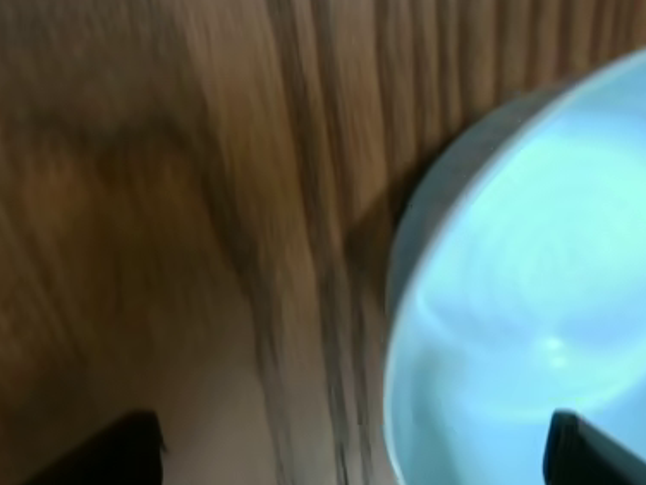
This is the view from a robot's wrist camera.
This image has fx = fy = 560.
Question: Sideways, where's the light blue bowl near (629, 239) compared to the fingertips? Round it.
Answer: Right by 7 centimetres.

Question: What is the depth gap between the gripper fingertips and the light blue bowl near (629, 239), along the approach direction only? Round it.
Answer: 6 centimetres.

